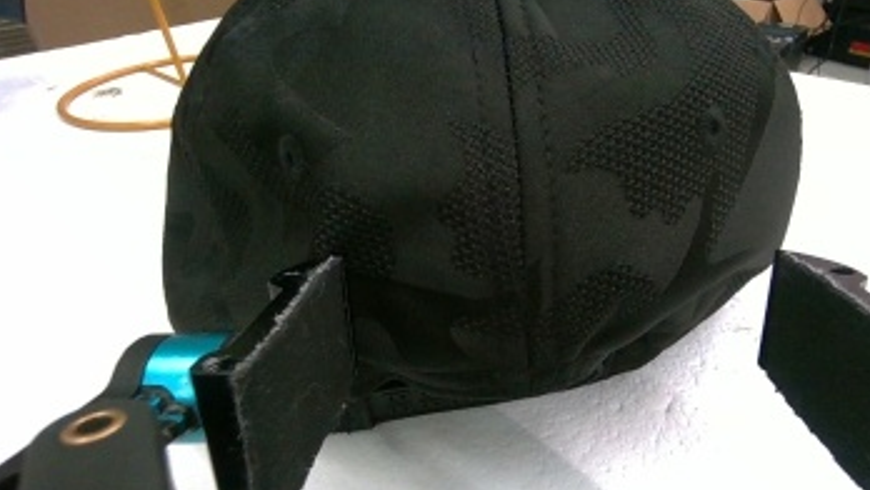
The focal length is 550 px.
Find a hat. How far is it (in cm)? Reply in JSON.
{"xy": [501, 128], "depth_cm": 9.3}
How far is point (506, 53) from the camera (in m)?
0.096
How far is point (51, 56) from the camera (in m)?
0.481
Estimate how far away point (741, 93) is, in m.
0.111
